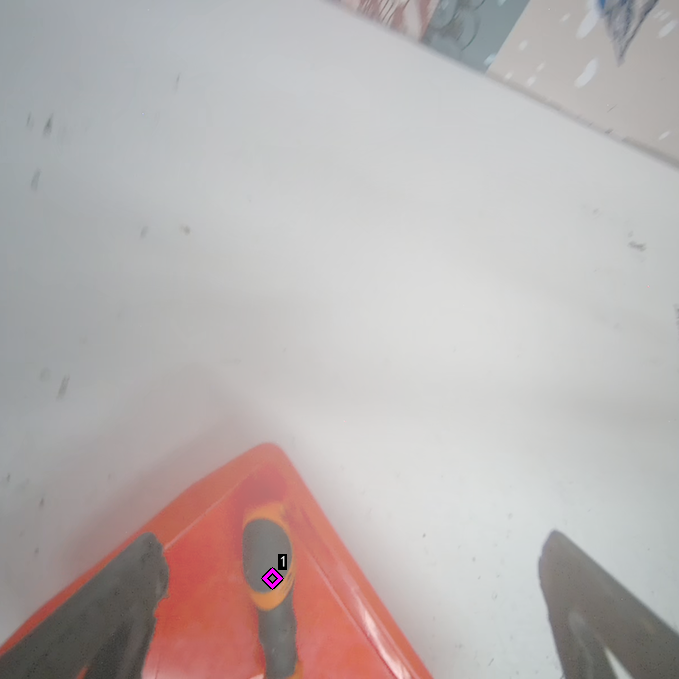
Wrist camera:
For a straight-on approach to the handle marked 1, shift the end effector 1 inch to the left and 4 inches down.
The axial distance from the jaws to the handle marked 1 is 2 inches.
